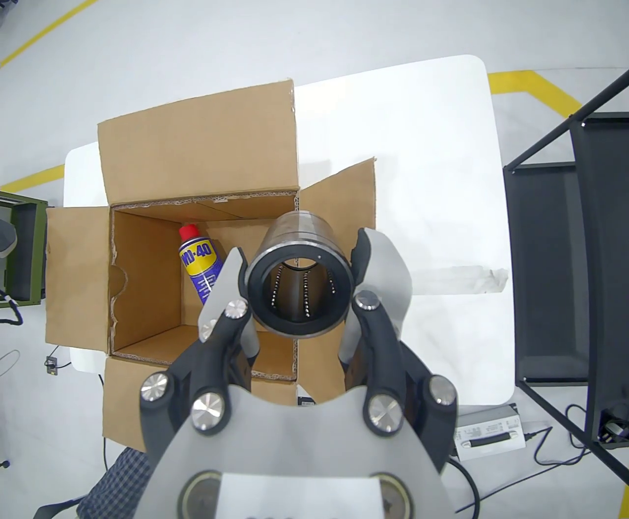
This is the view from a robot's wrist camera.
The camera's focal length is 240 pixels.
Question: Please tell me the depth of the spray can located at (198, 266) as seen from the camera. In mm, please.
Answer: Roughly 407 mm from the viewpoint.

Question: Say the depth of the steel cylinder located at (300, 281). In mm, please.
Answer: Estimated at 136 mm.

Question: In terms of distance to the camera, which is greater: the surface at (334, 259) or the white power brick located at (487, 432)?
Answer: That's the white power brick located at (487, 432).

